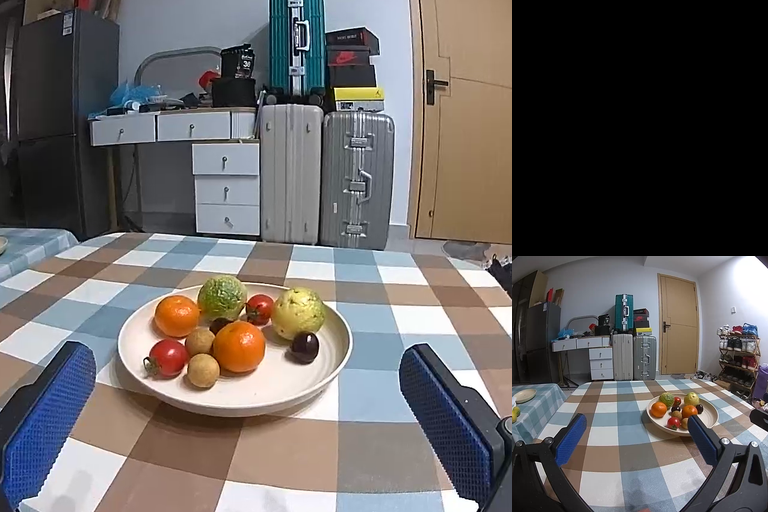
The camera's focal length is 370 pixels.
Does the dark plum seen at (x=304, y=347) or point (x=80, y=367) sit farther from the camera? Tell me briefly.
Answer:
the dark plum seen at (x=304, y=347)
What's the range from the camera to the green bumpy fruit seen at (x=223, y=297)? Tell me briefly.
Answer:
Roughly 352 mm from the viewpoint.
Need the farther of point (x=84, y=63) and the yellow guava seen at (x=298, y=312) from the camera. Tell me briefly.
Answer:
It would be point (x=84, y=63).
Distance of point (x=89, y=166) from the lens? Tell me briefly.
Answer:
Looks like 2035 mm.
